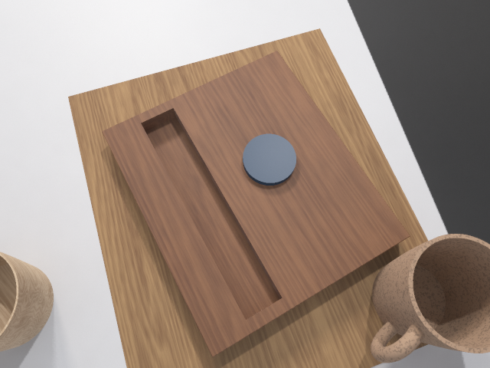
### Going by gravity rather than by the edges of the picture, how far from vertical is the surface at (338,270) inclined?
Approx. 90 deg

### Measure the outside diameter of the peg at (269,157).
Approx. 5 cm

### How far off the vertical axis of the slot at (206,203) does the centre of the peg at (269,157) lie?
Approx. 7 cm

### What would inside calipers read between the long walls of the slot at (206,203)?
Approx. 3 cm

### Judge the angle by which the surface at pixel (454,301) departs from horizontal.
Approx. 85 deg

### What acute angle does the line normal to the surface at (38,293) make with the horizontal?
Approx. 4 deg

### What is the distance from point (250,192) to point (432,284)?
Approx. 17 cm

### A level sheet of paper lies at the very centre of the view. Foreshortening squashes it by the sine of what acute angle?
Approx. 70 deg

